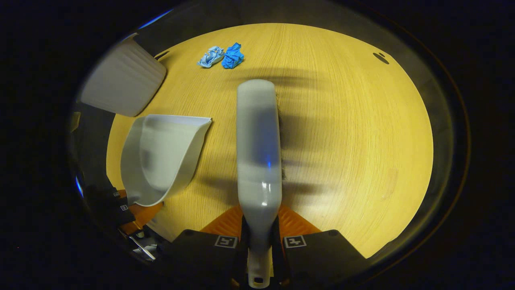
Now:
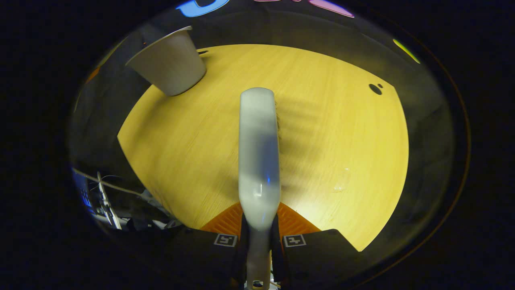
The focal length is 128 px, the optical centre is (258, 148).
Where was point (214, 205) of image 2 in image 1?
[310, 81]
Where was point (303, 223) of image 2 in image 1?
on the gripper
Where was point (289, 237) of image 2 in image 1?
on the gripper
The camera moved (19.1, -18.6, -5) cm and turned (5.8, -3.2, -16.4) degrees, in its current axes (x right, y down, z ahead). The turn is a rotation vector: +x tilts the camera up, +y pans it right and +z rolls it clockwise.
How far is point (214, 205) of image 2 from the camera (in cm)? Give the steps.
In image 1: (310, 81)
Lens distortion: too large to triangulate
Depth by eye ≈ 20.5 cm
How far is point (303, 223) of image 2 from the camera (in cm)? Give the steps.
In image 1: it moves with the camera, so can't triangulate
Depth by eye ≈ 8.8 cm
